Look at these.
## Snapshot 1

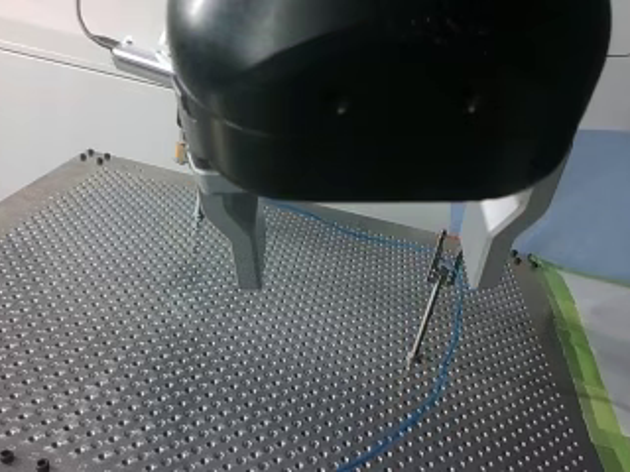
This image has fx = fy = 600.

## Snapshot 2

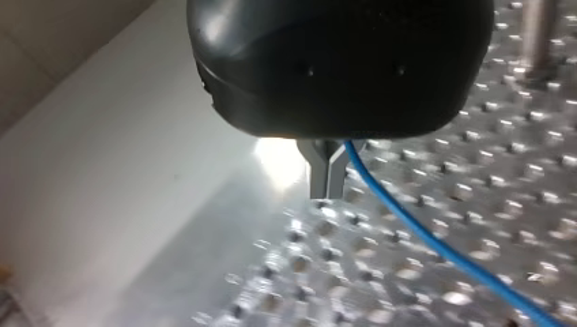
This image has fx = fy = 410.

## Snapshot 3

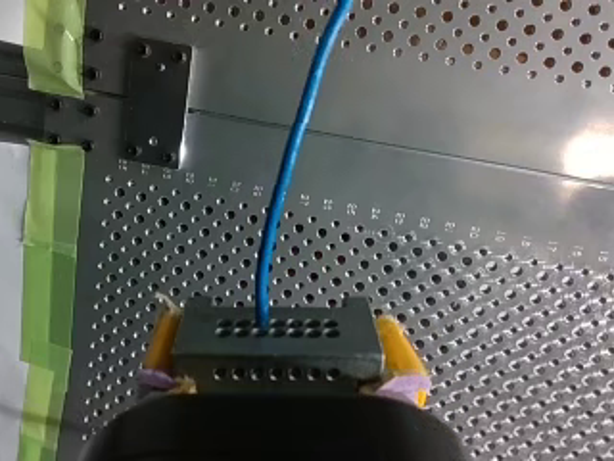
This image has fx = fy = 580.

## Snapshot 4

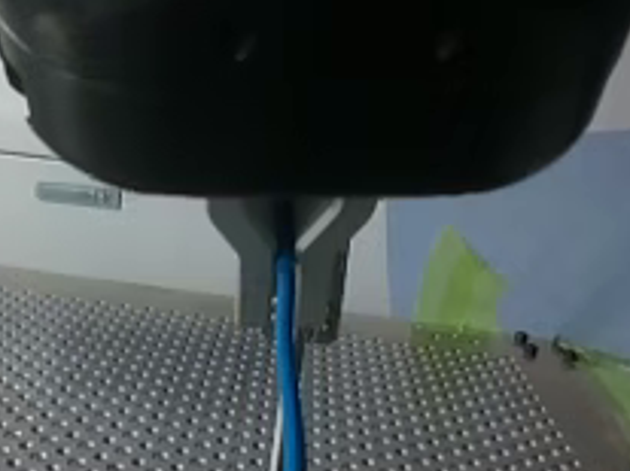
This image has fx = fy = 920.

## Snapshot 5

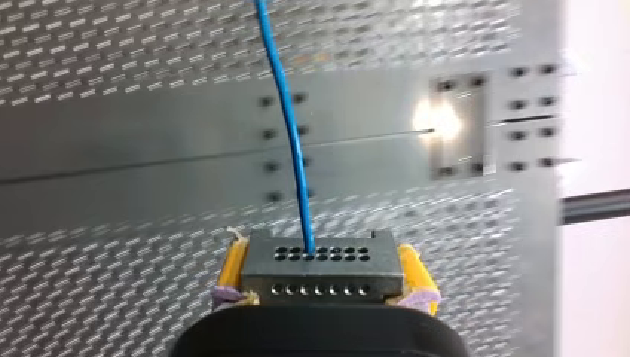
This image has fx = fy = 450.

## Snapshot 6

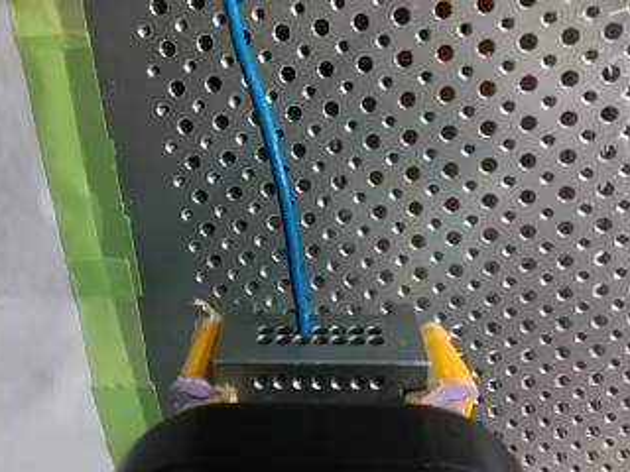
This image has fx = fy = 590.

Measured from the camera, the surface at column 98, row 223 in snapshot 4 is 1218 mm away.
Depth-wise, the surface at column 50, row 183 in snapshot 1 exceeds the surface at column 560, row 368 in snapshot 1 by 178 mm.
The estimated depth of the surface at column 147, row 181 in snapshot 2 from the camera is 252 mm.
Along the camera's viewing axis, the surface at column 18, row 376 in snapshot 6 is 398 mm out.
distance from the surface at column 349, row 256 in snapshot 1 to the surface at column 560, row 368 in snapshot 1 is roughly 332 mm
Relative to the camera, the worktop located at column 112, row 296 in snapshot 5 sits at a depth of 436 mm.
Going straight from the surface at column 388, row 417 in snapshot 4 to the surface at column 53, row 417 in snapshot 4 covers 204 mm.
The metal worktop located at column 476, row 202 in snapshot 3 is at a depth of 470 mm.
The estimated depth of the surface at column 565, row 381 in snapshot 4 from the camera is 690 mm.
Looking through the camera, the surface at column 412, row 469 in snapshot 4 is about 507 mm away.
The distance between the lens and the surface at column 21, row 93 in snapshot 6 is 327 mm.
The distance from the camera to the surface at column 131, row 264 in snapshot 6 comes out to 357 mm.
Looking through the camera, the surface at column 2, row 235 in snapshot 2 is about 271 mm away.
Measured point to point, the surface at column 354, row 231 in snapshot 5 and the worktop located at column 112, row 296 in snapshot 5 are 244 mm apart.
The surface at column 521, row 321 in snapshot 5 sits 473 mm from the camera.
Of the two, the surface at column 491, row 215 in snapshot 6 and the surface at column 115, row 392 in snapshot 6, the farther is the surface at column 115, row 392 in snapshot 6.
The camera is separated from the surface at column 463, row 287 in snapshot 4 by 806 mm.
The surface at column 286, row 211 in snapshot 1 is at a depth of 1015 mm.
